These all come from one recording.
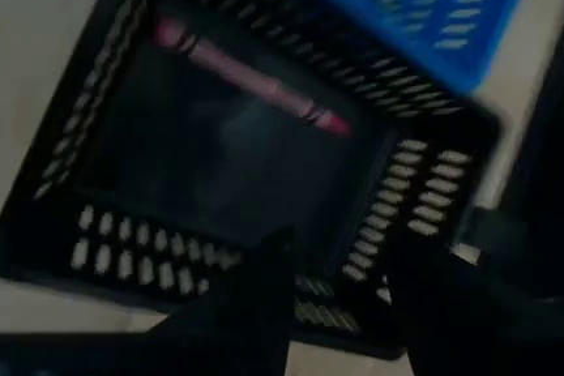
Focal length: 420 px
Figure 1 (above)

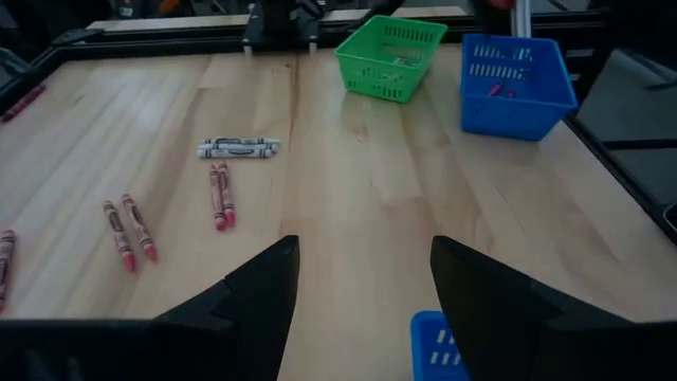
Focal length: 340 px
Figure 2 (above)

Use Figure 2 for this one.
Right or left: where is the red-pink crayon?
left
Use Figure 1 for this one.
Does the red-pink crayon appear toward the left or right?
left
